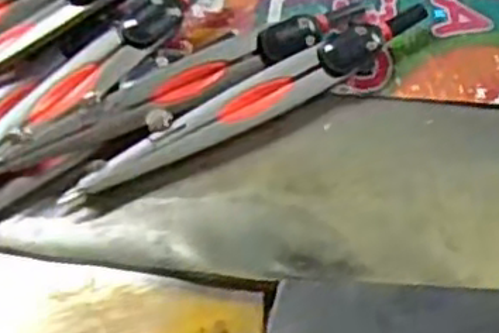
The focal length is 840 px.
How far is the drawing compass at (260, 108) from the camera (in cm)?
26.6
